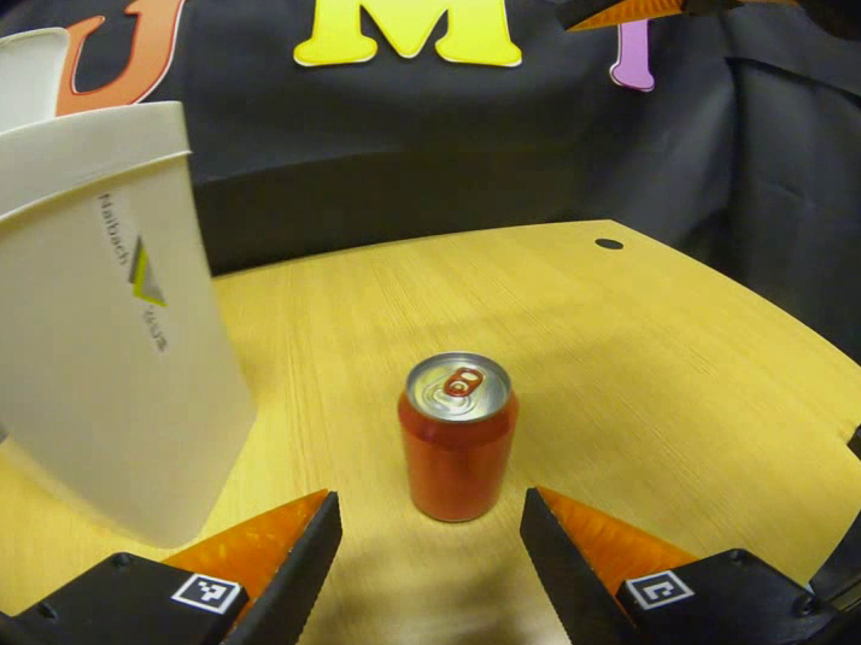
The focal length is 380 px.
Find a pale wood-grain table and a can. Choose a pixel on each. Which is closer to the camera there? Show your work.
Pale wood-grain table: pixel (692, 382), depth ≈ 32.5 cm
Can: pixel (458, 435), depth ≈ 16.3 cm
Compare the depths: 16.3 < 32.5
Closer: can
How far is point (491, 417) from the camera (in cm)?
16.5
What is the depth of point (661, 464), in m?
0.254
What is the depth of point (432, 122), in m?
0.473
